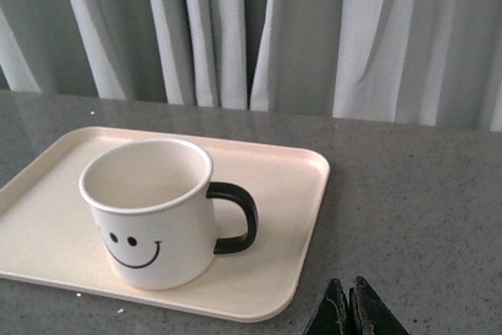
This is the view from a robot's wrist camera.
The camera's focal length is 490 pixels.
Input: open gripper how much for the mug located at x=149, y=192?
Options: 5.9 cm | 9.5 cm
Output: 9.5 cm
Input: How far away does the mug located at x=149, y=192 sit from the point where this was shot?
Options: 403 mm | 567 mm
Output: 403 mm
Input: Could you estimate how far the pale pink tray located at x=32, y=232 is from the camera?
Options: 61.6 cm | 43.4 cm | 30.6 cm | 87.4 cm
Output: 43.4 cm
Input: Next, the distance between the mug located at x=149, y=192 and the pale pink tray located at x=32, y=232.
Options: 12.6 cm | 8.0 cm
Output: 12.6 cm
